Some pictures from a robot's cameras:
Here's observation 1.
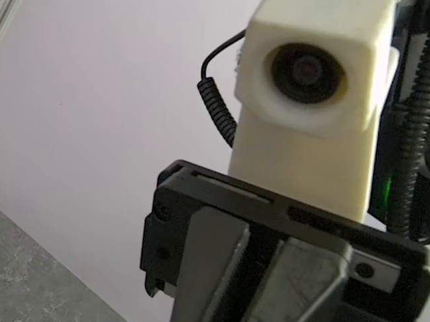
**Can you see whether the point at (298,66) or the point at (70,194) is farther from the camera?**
The more distant is the point at (70,194).

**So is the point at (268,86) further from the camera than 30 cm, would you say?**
No.

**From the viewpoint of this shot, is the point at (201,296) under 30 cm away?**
Yes.

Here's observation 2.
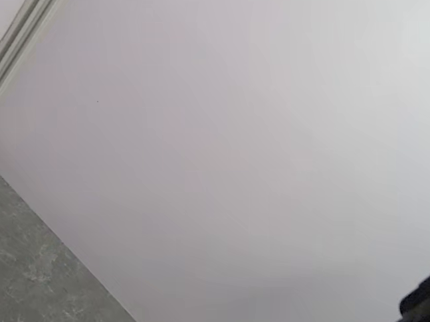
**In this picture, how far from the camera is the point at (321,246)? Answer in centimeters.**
Depth: 73.7 cm.

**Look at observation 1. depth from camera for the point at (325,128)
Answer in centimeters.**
Looks like 13.3 cm.

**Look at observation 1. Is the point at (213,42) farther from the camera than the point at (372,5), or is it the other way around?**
The point at (213,42) lies farther out.

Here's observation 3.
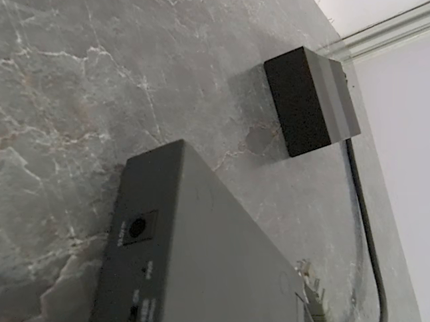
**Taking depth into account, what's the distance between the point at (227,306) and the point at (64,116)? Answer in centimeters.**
roughly 7.5 cm

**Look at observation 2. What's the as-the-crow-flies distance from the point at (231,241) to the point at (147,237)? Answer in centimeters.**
It's about 14.0 cm.

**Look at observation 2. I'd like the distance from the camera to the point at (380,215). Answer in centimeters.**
73.2 cm from the camera.

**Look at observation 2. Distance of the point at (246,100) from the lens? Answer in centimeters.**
Its depth is about 74.4 cm.

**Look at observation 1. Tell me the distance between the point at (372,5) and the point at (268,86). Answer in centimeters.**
~3.2 cm

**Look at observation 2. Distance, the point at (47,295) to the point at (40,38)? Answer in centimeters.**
Close to 44.0 cm.

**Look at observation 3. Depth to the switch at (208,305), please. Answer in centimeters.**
About 13.1 cm.

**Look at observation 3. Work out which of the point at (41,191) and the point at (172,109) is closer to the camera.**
Should be the point at (41,191).

